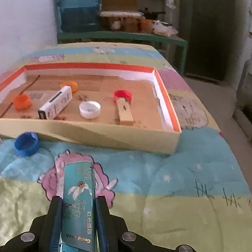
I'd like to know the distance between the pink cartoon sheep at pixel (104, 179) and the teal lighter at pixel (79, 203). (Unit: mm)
Approx. 71 millimetres
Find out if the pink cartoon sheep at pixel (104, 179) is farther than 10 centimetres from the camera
Yes
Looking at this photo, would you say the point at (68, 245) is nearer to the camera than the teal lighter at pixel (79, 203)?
Yes
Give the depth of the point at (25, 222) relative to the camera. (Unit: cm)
Approx. 12.7 centimetres
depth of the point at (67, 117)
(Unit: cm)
Approx. 25.8 centimetres
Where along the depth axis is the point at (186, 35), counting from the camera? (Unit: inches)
Approx. 73.3 inches
